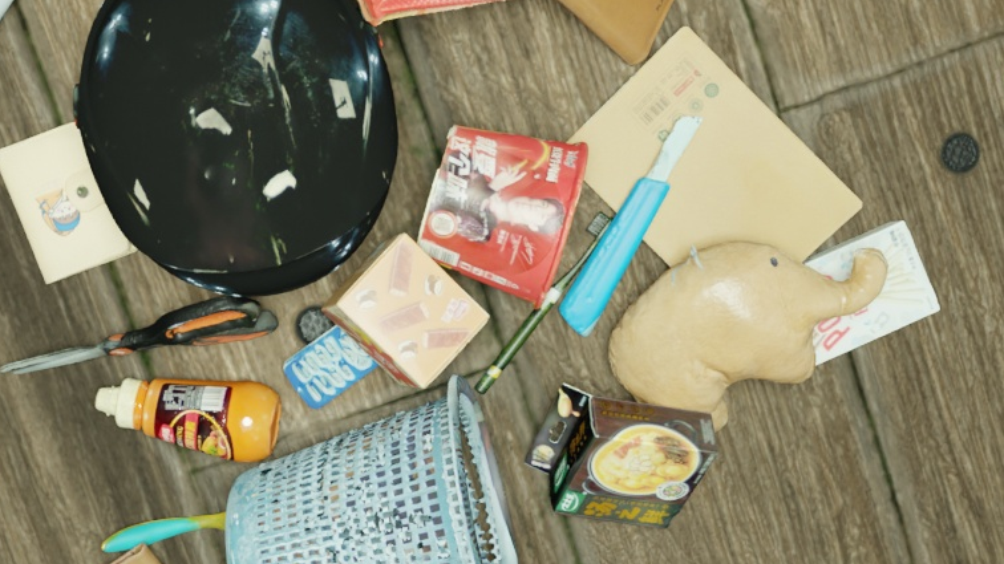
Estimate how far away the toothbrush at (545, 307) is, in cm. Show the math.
Edge pixels: (609, 214), (479, 393)
Actual span across the line of sight ~ 18.7 cm
Span in pixels = sqrt((609 - 479)**2 + (393 - 214)**2) = 221 px
Focal length ~ 1220 px
Depth = focal length * actual span / span in pixels = 1220 * 18.7 / 221 = 103.2 cm
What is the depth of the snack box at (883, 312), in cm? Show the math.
Edge pixels: (813, 345), (935, 291)
Actual span across the line of sight ~ 11.3 cm
Span in pixels = sqrt((935 - 813)**2 + (345 - 291)**2) = 133 px
Depth = focal length * actual span / span in pixels = 1220 * 11.3 / 133 = 103.7 cm
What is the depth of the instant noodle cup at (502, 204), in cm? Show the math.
Edge pixels: (522, 134), (480, 282)
Actual span across the line of sight ~ 12.1 cm
Span in pixels = sqrt((522 - 480)**2 + (282 - 134)**2) = 154 px
Depth = focal length * actual span / span in pixels = 1220 * 12.1 / 154 = 95.9 cm
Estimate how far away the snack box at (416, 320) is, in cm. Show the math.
Edge pixels: (361, 270), (453, 360)
Actual span across the line of sight ~ 10.1 cm
Span in pixels = sqrt((453 - 361)**2 + (360 - 270)**2) = 129 px
Depth = focal length * actual span / span in pixels = 1220 * 10.1 / 129 = 95.5 cm
